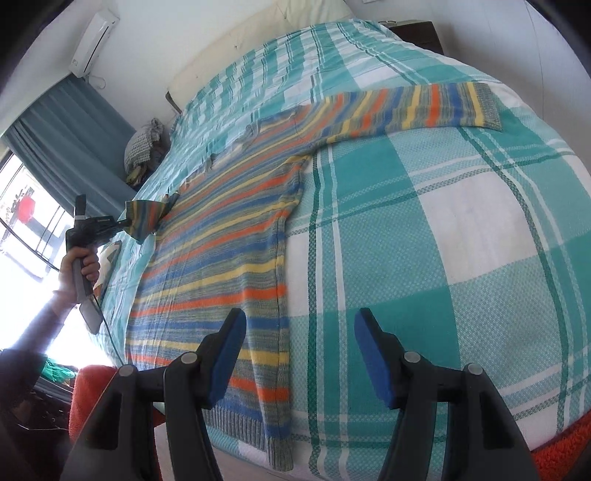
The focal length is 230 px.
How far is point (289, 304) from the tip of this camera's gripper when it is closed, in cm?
4.7

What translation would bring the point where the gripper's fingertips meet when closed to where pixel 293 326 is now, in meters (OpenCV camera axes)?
(-0.005, 0.018, 0.036)

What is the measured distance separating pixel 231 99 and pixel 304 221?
1320 mm

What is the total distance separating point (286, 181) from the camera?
26.6 cm

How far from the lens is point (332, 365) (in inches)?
5.36

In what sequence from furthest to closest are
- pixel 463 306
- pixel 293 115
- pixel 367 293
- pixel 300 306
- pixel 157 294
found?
1. pixel 293 115
2. pixel 157 294
3. pixel 300 306
4. pixel 367 293
5. pixel 463 306

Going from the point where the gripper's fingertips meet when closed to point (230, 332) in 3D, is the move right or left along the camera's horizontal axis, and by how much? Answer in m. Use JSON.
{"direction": "left", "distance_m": 0.031}

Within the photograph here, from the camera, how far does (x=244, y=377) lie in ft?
0.531

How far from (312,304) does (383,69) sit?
42.2 centimetres

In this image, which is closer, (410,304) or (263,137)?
(410,304)

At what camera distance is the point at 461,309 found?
107 mm

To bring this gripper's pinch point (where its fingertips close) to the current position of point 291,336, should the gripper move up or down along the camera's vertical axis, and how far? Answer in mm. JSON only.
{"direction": "down", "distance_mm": 25}

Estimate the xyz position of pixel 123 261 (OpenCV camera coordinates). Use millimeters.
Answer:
(-583, 24, 593)

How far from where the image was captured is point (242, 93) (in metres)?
1.036

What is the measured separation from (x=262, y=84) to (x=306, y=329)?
3.969 ft

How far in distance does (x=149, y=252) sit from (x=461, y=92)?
0.648 meters

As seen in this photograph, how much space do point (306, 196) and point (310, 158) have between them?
0.070 m

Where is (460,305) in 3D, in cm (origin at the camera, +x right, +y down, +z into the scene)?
(9.7, 3.1, 10.9)

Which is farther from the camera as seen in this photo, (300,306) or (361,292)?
(300,306)

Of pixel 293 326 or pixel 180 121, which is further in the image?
pixel 180 121

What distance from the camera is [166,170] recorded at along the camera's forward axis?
1.013m

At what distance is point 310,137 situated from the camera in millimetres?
288

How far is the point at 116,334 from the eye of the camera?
370mm

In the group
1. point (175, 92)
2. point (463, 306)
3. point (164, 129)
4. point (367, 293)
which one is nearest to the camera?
point (463, 306)

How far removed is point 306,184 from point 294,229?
6.6 centimetres

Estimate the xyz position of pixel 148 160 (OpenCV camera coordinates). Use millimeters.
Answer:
(-1599, -997, 1880)

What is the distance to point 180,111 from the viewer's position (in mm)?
1612
